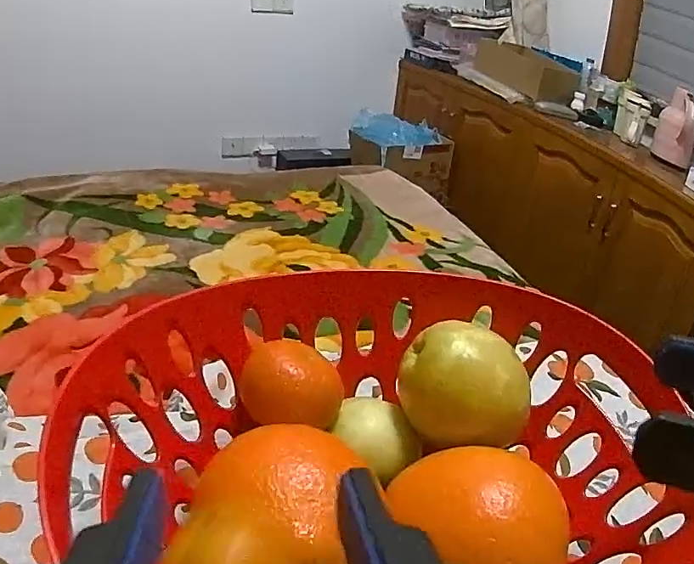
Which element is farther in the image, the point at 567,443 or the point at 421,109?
the point at 421,109

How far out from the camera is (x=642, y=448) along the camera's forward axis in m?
0.114

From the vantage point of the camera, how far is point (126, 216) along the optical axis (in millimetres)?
1047

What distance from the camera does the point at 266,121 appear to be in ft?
6.825

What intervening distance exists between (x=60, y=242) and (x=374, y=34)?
5.390 ft

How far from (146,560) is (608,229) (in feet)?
5.006

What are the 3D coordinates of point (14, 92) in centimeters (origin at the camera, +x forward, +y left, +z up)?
(153.5, 116.2, 74.3)

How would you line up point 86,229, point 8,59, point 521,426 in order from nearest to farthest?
point 521,426
point 86,229
point 8,59

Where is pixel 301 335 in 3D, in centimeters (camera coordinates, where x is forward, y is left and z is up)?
(26.0, 2.3, -2.7)

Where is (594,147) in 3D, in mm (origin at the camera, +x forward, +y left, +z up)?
(1376, -733, 405)

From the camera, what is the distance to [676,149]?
1334 mm

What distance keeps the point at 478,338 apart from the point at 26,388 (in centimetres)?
62.8

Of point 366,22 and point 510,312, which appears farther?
point 366,22

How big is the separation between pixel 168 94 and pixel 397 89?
984mm

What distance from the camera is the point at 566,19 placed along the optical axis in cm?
178.7

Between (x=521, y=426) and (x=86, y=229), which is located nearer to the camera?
(x=521, y=426)

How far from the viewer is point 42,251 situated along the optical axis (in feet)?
2.934

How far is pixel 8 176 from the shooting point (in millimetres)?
1683

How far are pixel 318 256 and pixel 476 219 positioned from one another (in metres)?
1.022

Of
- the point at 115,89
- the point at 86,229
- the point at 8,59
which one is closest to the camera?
the point at 86,229

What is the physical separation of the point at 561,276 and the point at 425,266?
2.362 feet

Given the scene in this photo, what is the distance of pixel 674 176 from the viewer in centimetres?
129.1

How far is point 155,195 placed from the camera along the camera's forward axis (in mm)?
1134
